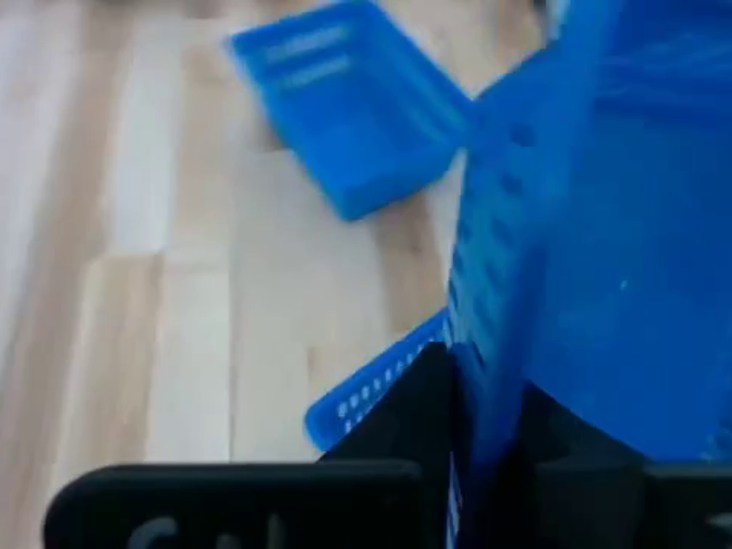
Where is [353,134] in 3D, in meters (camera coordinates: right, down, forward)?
(-0.009, -0.108, 0.385)

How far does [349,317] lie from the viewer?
31.3 centimetres

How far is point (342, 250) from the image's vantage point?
337mm

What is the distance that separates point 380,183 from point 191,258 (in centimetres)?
13.2

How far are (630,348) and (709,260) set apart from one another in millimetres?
34

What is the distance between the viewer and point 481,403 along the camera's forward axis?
0.069 meters

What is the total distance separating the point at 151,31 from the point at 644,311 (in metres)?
0.456

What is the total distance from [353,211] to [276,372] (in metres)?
0.118

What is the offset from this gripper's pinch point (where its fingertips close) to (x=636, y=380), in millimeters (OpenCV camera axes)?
(61, 11, 31)

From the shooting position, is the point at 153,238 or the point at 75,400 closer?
the point at 75,400

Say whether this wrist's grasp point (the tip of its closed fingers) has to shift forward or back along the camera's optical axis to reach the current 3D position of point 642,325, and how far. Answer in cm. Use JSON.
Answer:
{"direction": "forward", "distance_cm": 2.7}

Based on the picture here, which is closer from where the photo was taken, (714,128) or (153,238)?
(714,128)

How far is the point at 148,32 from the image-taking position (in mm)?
435

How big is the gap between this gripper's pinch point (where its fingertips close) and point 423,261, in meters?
0.230

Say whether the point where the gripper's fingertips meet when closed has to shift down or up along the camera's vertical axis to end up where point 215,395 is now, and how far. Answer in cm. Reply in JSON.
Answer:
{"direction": "down", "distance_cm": 4.9}

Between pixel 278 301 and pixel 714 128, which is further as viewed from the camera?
pixel 278 301

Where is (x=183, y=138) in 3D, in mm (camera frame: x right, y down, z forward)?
(-135, -102, 379)

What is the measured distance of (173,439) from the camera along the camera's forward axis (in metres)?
0.274

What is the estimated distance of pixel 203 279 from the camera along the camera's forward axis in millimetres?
322

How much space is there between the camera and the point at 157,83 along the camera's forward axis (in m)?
0.406

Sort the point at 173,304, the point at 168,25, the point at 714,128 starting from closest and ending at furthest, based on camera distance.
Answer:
1. the point at 714,128
2. the point at 173,304
3. the point at 168,25

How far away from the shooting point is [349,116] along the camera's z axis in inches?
15.49

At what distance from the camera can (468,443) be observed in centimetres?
7.3

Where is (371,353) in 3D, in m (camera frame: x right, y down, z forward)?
(0.004, 0.048, 0.301)

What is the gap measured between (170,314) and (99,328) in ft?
0.131

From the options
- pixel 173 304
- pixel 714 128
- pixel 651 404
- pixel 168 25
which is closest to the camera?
pixel 714 128

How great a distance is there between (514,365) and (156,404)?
264mm
